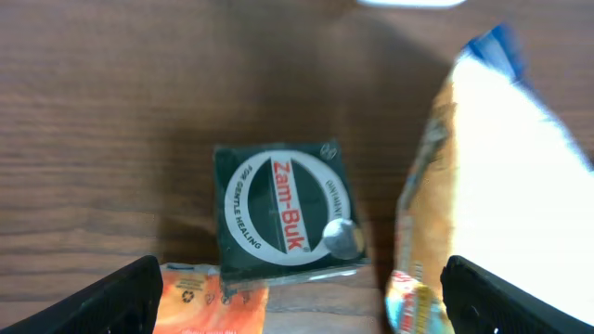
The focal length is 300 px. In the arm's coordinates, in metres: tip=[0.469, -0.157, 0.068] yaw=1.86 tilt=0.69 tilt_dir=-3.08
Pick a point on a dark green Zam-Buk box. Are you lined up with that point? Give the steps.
Dark green Zam-Buk box: pixel (290, 233)
Spot straight below the gripper: (285, 266)
Error right in the image ≈ 0.002 m
Error up in the image ≈ 0.013 m
Image right, in the arm's axes = (cos(yaw), sin(yaw)) = (cos(1.86), sin(1.86)) = (-0.285, 0.958)
Image up, in the arm's axes = (-sin(yaw), cos(yaw)) = (-0.958, -0.285)
Move = error right × image right + error up × image up = 0.002 × (-0.285, 0.958) + 0.013 × (-0.958, -0.285) = (-0.013, -0.002) m
New position = tip + move = (0.469, -0.157) + (-0.013, -0.002) = (0.456, -0.159) m
Distance to move = √((-0.013)² + (-0.002)²) = 0.013 m
Lined up (within 0.02 m)? 0.013 < 0.02, so yes
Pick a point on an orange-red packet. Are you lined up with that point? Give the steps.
Orange-red packet: pixel (197, 310)
Spot straight below the gripper: (285, 266)
Error right in the image ≈ -0.035 m
Error up in the image ≈ -0.018 m
Image right, in the arm's axes = (cos(yaw), sin(yaw)) = (cos(1.86), sin(1.86)) = (-0.285, 0.958)
Image up, in the arm's axes = (-sin(yaw), cos(yaw)) = (-0.958, -0.285)
Move = error right × image right + error up × image up = -0.035 × (-0.285, 0.958) + (-0.018) × (-0.958, -0.285) = (0.027, -0.028) m
New position = tip + move = (0.469, -0.157) + (0.027, -0.028) = (0.496, -0.185) m
Distance to move = √(0.027² + (-0.028)²) = 0.039 m
Lined up (within 0.02 m)? 0.039 ≥ 0.02, so no
